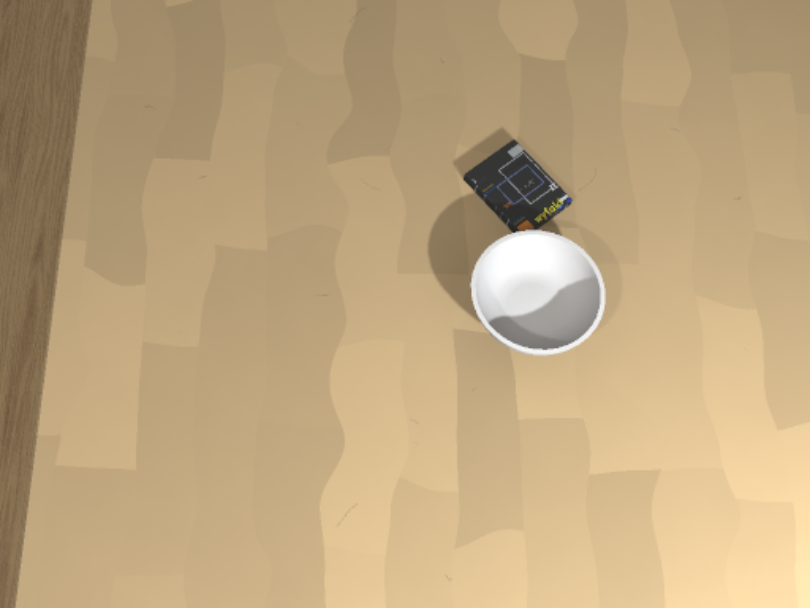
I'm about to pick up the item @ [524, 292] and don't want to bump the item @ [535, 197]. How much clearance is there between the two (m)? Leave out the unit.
0.012
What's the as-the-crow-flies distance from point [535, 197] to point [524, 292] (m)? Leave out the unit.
0.068
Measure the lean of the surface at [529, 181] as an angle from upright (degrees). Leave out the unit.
90
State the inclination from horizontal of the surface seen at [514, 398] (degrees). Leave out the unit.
0
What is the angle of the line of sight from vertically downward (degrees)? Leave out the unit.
24
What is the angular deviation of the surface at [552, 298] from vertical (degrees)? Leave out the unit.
89
